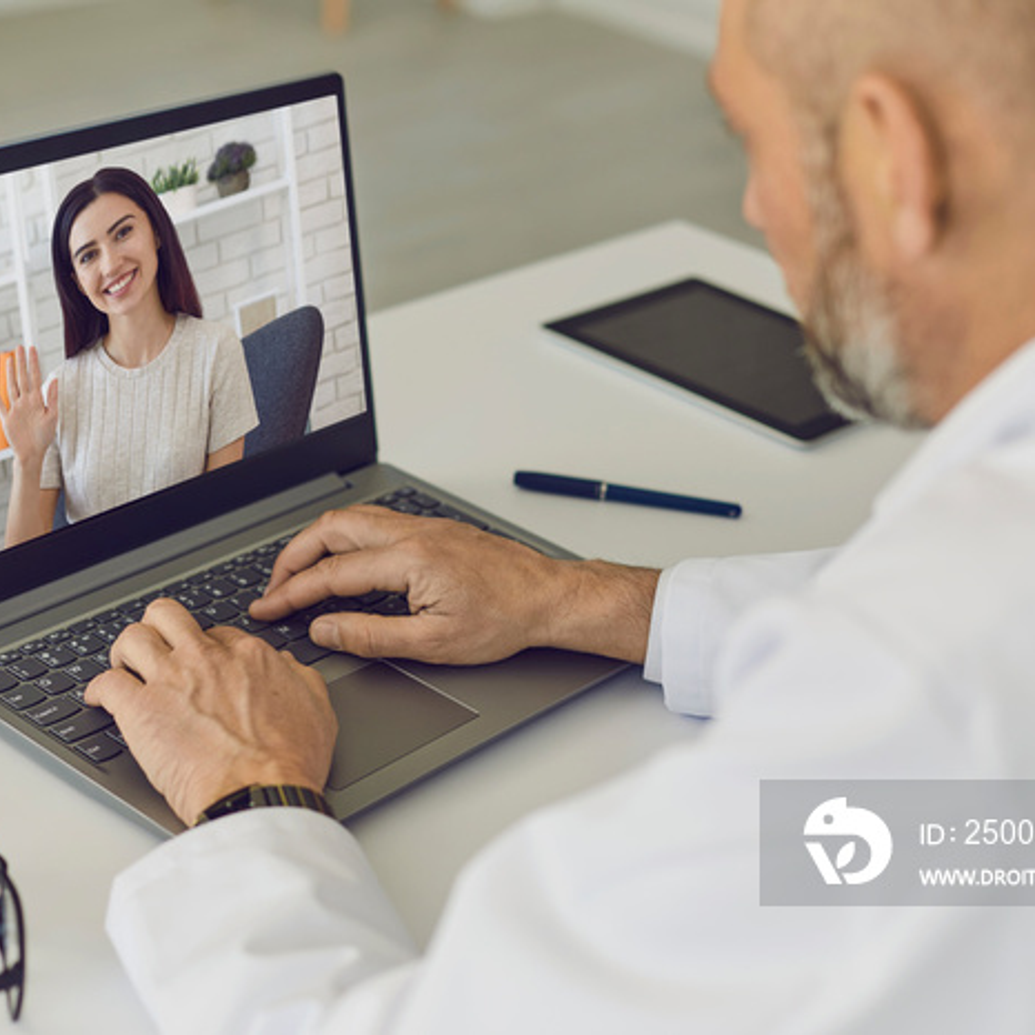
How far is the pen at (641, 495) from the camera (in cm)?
124.5
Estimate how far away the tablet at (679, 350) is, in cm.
148.5
